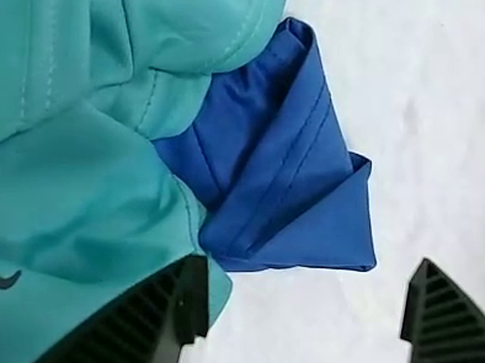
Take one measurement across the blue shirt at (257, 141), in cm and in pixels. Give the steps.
Actual size ≈ 7.3 cm
Opposite edges: (227, 73), (312, 267)
Size in the image = √((312 - 227)² + (267 - 73)²) = 212 px
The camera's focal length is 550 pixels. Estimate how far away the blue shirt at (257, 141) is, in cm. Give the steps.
Distance from the camera = focal length × actual size / size in the image = 550 × 7.3 / 212 = 18.9 cm
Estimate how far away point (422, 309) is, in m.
0.11
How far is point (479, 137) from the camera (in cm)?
21.1
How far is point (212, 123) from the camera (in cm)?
19.6
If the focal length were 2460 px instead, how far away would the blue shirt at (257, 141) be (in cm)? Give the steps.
Distance from the camera = focal length × actual size / size in the image = 2460 × 7.3 / 212 = 84.7 cm
